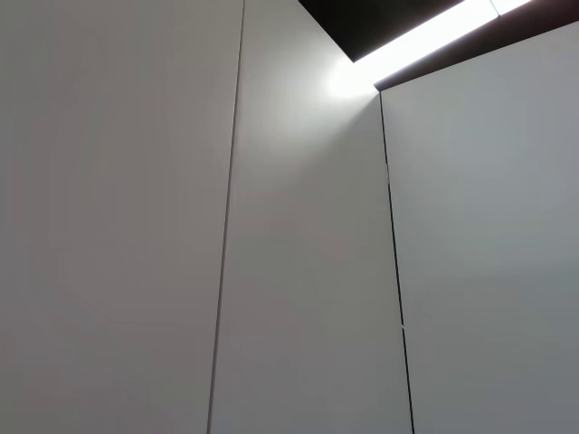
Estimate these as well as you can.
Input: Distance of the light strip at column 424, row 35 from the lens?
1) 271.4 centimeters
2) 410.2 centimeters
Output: 1) 271.4 centimeters
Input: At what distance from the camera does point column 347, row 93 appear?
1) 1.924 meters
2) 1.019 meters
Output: 2) 1.019 meters
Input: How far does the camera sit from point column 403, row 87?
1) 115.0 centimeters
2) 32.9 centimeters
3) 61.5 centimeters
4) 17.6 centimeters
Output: 1) 115.0 centimeters
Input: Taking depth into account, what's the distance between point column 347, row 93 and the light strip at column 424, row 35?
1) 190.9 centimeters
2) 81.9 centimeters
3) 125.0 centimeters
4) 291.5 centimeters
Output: 1) 190.9 centimeters
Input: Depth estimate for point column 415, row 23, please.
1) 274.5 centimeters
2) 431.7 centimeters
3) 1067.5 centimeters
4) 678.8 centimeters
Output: 1) 274.5 centimeters
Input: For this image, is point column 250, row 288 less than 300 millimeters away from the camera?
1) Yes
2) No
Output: 2) No
